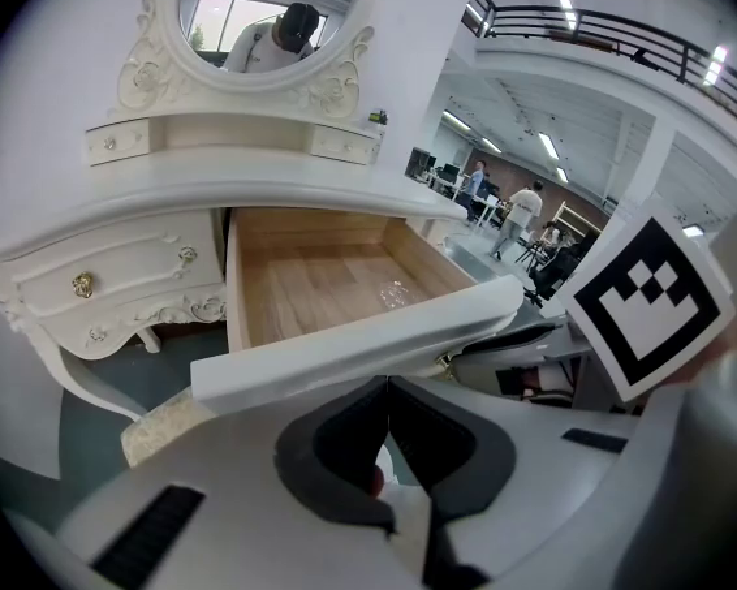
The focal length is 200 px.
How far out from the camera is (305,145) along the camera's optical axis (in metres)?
0.431

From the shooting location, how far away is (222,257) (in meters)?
0.252

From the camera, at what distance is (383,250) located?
1.413 feet

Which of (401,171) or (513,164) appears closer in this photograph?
(401,171)

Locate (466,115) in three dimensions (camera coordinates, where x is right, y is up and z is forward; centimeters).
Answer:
(235.2, 442.7, 339.4)

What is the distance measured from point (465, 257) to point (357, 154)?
2.454 metres

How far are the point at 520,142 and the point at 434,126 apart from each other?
2378mm

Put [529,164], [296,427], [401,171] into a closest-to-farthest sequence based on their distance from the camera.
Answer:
[296,427] → [401,171] → [529,164]

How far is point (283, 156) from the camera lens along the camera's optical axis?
1.134 feet

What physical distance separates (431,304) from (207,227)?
0.280m

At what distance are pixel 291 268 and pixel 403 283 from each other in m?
0.198

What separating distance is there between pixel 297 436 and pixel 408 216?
12.90 inches

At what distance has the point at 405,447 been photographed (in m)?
0.091

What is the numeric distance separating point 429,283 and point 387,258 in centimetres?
10.9

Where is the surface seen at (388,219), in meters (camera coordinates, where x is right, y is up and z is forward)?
(0.043, 0.165, 0.409)

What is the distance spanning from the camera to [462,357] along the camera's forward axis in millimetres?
158

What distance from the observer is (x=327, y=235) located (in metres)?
0.362

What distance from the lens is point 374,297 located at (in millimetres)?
312

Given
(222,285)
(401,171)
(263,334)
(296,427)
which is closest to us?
(296,427)

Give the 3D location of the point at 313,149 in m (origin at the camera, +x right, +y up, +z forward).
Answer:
(-0.146, 0.365, 0.418)

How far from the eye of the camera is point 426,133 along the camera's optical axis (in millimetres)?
3361

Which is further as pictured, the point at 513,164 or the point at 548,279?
the point at 513,164

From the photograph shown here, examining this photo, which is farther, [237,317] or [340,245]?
[340,245]
